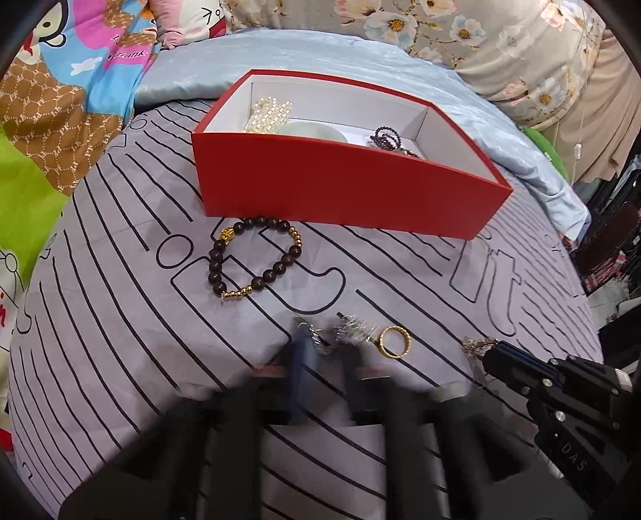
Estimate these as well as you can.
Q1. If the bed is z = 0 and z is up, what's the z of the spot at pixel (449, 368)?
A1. 0.000 m

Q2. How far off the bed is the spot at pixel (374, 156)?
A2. 0.061 m

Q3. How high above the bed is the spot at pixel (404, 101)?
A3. 0.048 m

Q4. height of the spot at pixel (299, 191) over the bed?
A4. 0.027 m

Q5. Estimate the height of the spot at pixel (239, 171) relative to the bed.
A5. 0.039 m

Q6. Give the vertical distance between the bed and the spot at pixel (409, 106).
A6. 0.043 m

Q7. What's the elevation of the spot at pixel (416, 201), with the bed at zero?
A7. 0.033 m

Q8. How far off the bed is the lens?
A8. 0.129 m

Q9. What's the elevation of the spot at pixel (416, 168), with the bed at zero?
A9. 0.058 m

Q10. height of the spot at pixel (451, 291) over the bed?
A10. 0.000 m

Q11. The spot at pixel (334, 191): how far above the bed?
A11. 0.030 m

